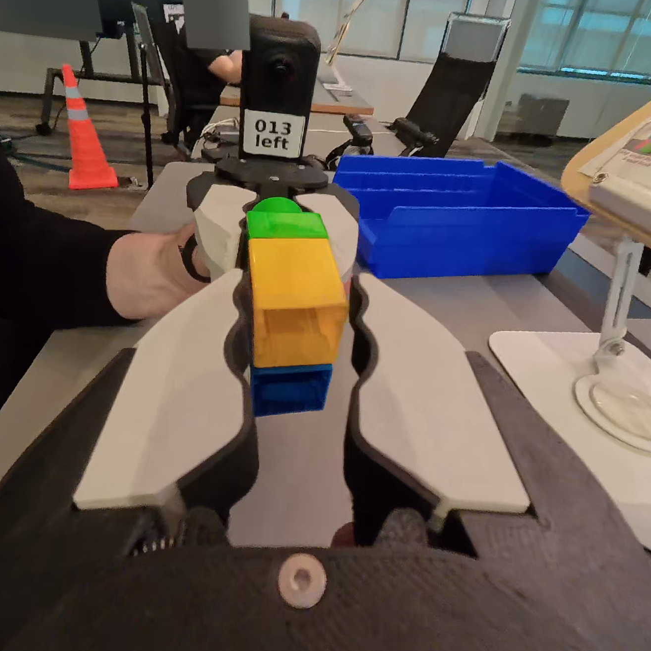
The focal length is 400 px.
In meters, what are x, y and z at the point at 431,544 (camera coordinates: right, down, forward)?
(0.017, 0.036, 0.070)

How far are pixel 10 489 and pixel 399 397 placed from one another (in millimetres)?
70

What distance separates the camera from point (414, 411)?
0.081 meters

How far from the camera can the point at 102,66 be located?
12.222 ft

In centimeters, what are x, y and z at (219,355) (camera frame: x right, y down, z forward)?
(-2.5, 0.6, 9.1)

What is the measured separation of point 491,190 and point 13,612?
0.766m

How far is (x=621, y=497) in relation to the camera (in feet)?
1.010

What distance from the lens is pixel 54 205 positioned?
2.279m

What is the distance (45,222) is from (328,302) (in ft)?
1.117

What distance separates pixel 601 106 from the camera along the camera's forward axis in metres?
4.996

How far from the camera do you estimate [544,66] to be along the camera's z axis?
4776 millimetres

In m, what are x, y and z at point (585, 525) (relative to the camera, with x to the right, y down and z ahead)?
(0.038, 0.029, 0.065)

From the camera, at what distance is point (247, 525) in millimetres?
255

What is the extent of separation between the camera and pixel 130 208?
7.701ft

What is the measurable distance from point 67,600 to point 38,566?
1.0 centimetres

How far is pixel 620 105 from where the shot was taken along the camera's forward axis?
5.028m
